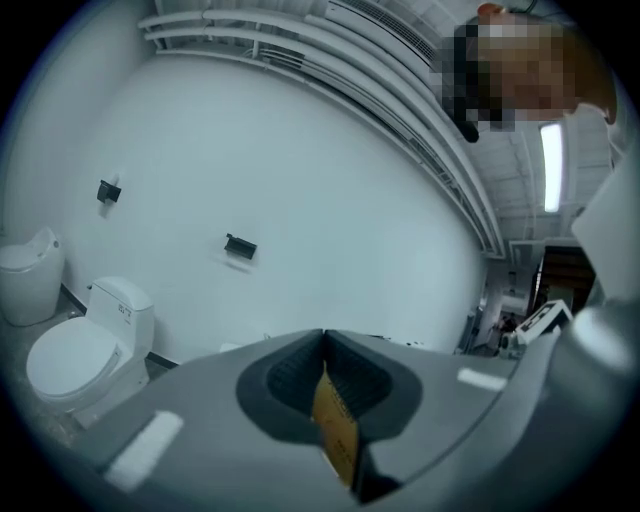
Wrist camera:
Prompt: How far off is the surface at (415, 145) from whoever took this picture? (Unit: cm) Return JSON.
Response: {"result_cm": 134}

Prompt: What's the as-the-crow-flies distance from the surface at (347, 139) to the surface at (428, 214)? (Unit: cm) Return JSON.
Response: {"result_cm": 123}

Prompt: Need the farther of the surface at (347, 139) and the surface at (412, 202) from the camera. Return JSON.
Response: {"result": "surface at (412, 202)"}

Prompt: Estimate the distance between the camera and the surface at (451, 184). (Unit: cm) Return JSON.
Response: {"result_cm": 157}

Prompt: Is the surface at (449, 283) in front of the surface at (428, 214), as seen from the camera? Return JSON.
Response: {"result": false}

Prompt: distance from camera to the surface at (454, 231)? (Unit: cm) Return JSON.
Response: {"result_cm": 182}

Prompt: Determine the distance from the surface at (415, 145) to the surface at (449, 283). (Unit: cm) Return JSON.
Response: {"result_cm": 192}

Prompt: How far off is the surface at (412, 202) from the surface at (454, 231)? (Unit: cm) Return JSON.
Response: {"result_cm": 112}

